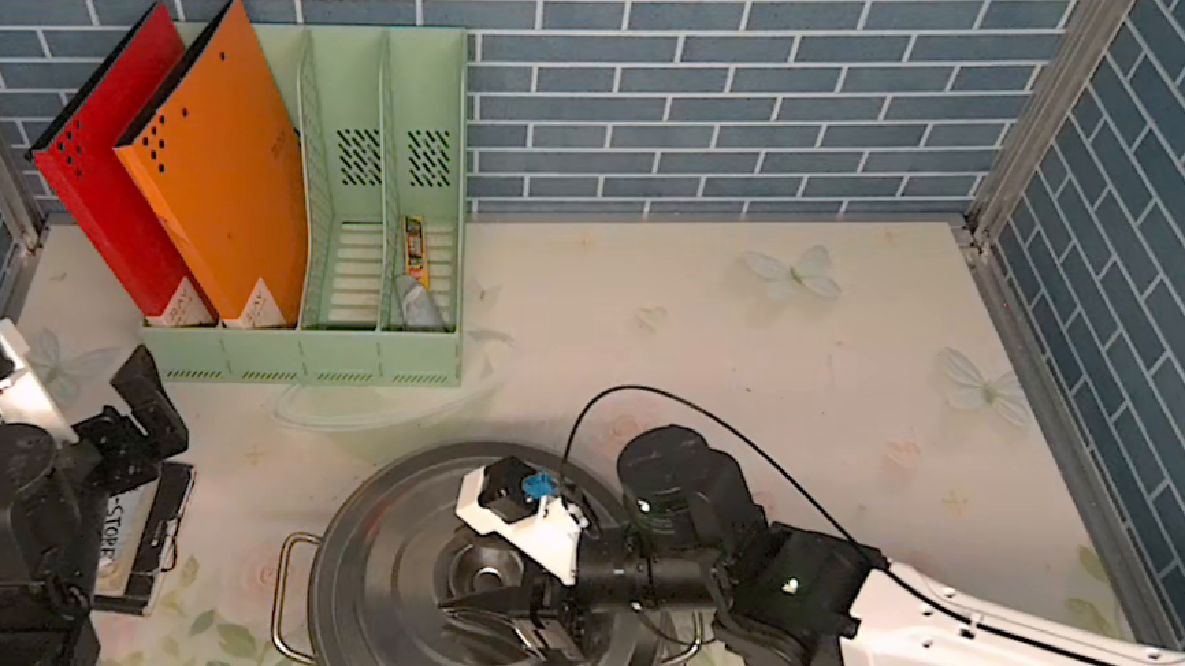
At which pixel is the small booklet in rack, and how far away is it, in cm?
(420, 309), 111.9 cm
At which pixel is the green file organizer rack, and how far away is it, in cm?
(385, 249), 116.3 cm
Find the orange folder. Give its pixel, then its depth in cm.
(211, 160), 91.7 cm
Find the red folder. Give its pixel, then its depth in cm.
(80, 159), 88.7 cm
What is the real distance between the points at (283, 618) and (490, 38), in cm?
63.4
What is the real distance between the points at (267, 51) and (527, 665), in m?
0.676
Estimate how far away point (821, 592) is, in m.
0.574
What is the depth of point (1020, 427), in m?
1.059
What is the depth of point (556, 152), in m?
1.187
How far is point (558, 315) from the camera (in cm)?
113.6
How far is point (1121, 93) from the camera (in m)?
1.026
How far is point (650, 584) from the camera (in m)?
0.649
